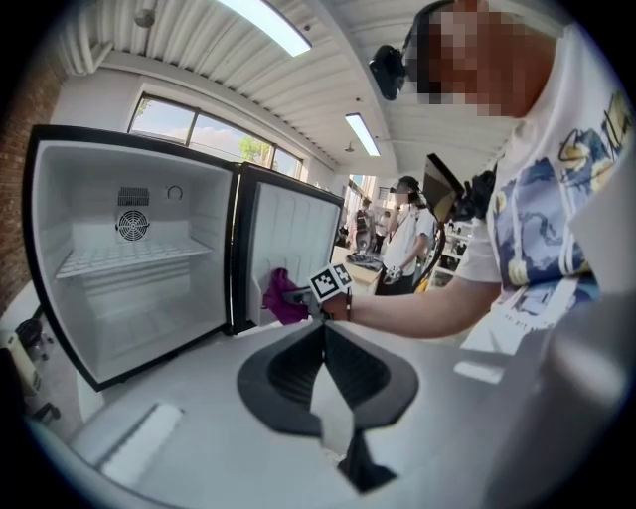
Distance from the surface at (x=337, y=174) to the surface at (x=367, y=195)? -> ~42.0 inches
Is the surface at (x=286, y=123) or the surface at (x=247, y=241) the nearer one? -> the surface at (x=247, y=241)
how far behind the surface at (x=202, y=309), depth-wise, is the surface at (x=367, y=195)? -> ~142.8 inches
What's the camera depth reading for the surface at (x=217, y=200)? -> ~11.6 inches
For this photo, is the surface at (x=337, y=174) or the surface at (x=364, y=284) closer to the camera? -> the surface at (x=364, y=284)
